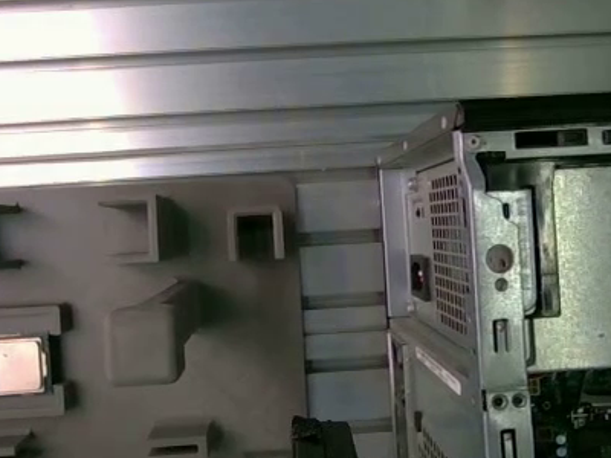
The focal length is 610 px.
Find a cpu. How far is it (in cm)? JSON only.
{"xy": [19, 365], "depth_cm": 35.6}
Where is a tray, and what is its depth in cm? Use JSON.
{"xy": [211, 368], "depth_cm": 37.2}
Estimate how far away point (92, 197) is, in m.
0.374
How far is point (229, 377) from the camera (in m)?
0.372
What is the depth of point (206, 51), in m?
0.385
